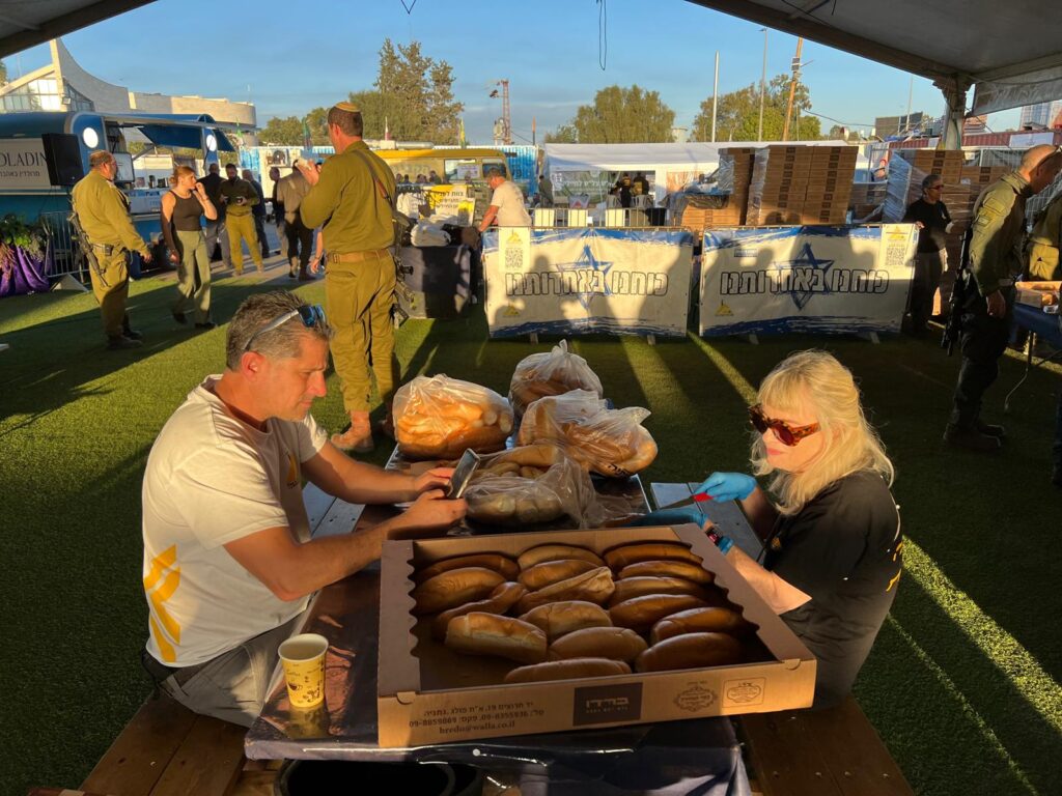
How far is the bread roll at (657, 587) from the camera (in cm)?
183.7
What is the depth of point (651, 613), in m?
1.75
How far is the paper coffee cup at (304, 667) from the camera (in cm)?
161.7
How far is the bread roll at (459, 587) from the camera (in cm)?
184.7
